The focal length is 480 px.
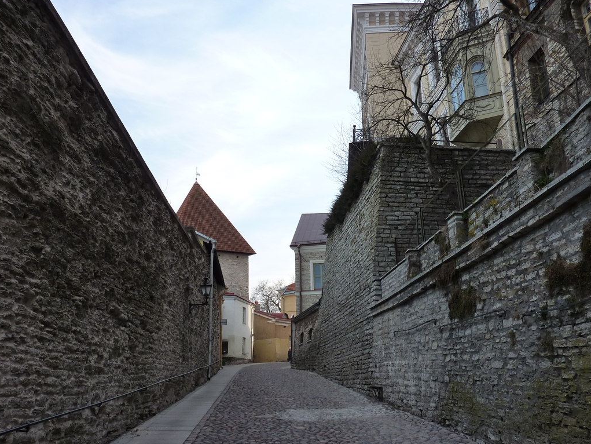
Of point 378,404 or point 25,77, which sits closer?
point 25,77

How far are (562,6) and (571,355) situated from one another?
6.11 meters

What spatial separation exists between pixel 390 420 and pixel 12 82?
6.70 meters

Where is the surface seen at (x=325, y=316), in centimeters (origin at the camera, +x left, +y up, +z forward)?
(-106, -333, 1680)

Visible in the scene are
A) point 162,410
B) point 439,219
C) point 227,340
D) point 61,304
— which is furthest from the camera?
point 227,340

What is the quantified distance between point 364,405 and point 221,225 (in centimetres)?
2687

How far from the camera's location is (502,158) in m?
12.3

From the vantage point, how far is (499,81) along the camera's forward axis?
15733 mm

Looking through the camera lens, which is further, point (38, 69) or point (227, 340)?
point (227, 340)

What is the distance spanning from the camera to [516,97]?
9405 millimetres

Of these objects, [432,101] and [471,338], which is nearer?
[471,338]

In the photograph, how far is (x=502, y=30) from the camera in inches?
628

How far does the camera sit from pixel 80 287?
4814mm

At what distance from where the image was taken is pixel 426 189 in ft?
39.9

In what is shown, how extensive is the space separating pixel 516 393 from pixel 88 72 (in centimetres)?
561

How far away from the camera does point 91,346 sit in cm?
509

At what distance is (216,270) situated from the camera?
18555 millimetres

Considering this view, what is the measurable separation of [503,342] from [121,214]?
16.1ft

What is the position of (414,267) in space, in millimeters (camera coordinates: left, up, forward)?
(-2113, -814, 8492)

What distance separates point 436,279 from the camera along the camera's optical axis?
7.21 m

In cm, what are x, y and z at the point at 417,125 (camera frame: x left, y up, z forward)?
(-526, 414, 2070)

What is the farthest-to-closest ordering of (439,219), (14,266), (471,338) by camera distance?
(439,219) → (471,338) → (14,266)

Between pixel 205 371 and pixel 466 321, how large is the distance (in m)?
10.4
